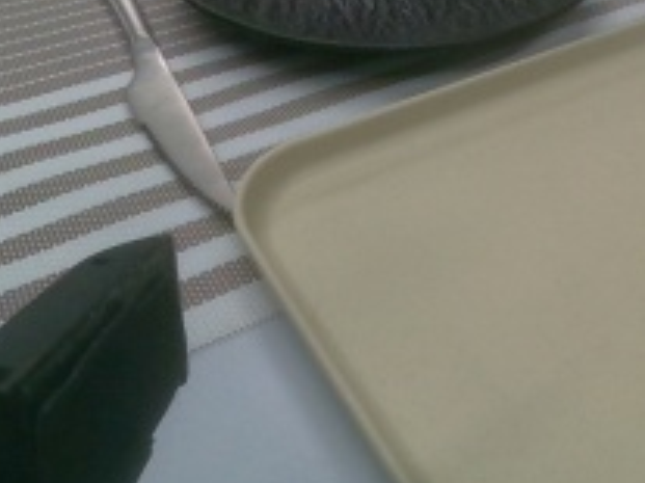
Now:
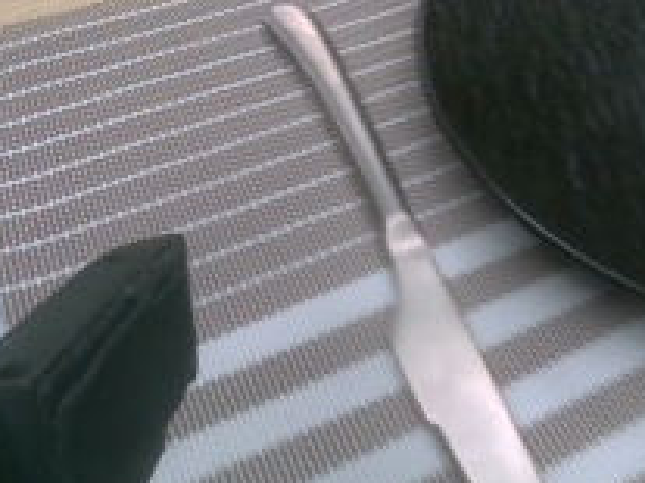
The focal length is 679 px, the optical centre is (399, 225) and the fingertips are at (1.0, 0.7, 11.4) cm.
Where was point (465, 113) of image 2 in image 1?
out of view
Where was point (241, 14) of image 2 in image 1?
out of view
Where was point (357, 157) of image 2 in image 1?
[124, 20]
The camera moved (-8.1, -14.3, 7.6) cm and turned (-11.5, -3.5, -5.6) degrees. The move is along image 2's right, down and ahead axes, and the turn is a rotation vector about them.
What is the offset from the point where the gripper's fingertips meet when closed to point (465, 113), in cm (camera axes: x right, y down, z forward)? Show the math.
In image 1: out of view, so can't triangulate
Depth: about 20.1 cm
Right of the camera = (x - centre x) * depth / focal length = (465 - 399) * 20.1 / 679 = 2.0 cm
Down from the camera = (y - centre y) * depth / focal length = (113 - 225) * 20.1 / 679 = -3.3 cm
From the fingertips = (right, down, depth) - fingertips = (2.0, -3.3, 20.1) - (1.0, 0.7, 11.4) = (1.0, -4.0, 8.7) cm
Would the fingertips close on that exact spot? no
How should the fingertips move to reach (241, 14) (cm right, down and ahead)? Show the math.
In image 1: out of view, so can't triangulate
Depth: about 25.3 cm
Right of the camera = (x - centre x) * depth / focal length = (241 - 399) * 25.3 / 679 = -5.9 cm
Down from the camera = (y - centre y) * depth / focal length = (14 - 225) * 25.3 / 679 = -7.9 cm
From the fingertips = (right, down, depth) - fingertips = (-5.9, -7.9, 25.3) - (1.0, 0.7, 11.4) = (-6.9, -8.6, 13.9) cm
Would the fingertips close on that exact spot? no
